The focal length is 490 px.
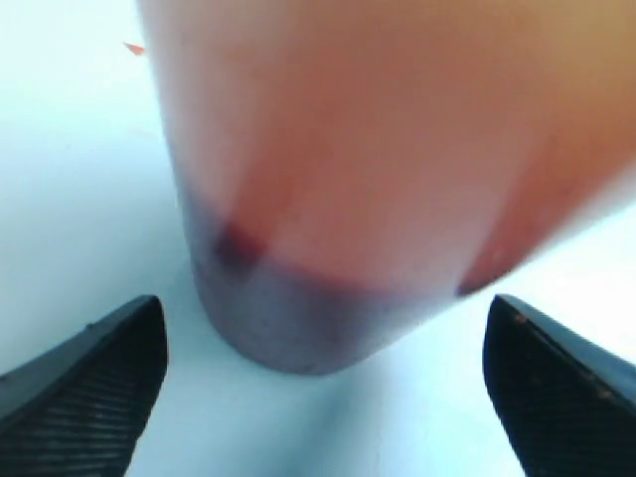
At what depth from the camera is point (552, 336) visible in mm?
93

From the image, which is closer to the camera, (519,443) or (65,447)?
(65,447)

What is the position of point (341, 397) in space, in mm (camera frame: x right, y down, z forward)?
(7, 54, 150)

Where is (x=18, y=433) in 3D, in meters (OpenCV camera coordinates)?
(-0.041, 0.029, 0.067)

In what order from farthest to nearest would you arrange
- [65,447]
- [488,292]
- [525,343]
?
[488,292] → [525,343] → [65,447]

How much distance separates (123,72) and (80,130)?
2.9 cm

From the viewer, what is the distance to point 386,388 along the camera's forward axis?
15.4 cm

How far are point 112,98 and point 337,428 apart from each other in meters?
0.137

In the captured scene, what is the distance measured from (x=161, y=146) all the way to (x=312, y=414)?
0.340 feet

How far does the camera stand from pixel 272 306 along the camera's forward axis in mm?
107

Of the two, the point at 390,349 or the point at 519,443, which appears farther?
the point at 390,349

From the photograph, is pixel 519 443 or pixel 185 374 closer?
pixel 519 443

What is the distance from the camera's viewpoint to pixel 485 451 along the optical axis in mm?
152

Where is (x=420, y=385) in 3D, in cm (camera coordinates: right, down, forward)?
(3.3, 5.3, 15.7)

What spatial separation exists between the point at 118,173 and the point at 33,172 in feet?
0.086

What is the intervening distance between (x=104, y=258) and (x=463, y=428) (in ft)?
0.406

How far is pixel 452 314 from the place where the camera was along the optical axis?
169mm

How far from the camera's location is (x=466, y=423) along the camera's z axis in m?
0.154

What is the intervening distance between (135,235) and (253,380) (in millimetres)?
60

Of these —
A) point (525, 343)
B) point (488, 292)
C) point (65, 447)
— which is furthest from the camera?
point (488, 292)

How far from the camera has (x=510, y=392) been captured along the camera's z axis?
10.5 cm

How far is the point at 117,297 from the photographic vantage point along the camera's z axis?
150mm

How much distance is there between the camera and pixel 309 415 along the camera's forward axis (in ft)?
0.481
